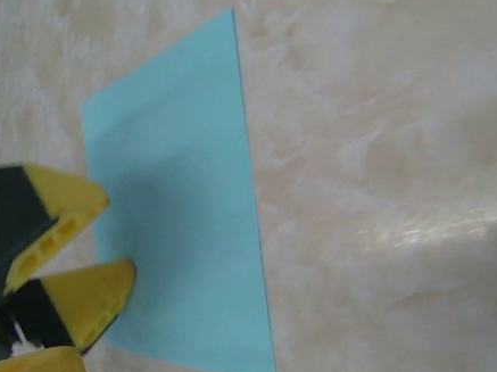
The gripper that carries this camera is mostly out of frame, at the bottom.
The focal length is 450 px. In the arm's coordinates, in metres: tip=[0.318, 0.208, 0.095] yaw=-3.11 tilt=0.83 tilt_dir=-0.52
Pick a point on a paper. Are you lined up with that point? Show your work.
Paper: pixel (184, 253)
Where the gripper would land if lowered vertically: (472, 291)
Error right in the picture: about -0.175 m
Error up in the picture: about -0.006 m (as if seen from straight overhead; perspective puts the point's pixel above the landing spot)
Picture right, in the arm's axes = (cos(yaw), sin(yaw)) = (cos(-3.11), sin(-3.11)) = (-1.000, -0.032)
Picture up, in the arm's axes = (-sin(yaw), cos(yaw)) = (0.032, -1.000)
Move = error right * picture right + error up * picture up = -0.175 * (-1.000, -0.032) + (-0.006) * (0.032, -1.000) = (0.175, 0.012) m
Goal = tip + move = (0.318, 0.208) + (0.175, 0.012) = (0.493, 0.220) m
Length of the move = sqrt(0.175^2 + 0.012^2) = 0.175 m
Lined up (within 0.02 m)? 0.175 >= 0.02, so no
